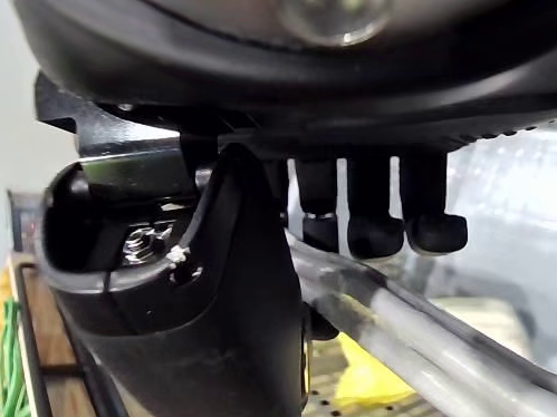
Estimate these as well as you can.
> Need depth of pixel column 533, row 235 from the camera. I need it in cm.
28.6cm.
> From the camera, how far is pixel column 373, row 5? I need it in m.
0.044m.
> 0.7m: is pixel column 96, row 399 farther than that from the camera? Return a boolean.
False
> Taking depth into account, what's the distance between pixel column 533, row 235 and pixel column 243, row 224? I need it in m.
0.324m.
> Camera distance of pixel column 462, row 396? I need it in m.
0.089m.
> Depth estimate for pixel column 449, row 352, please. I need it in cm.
9.3cm.
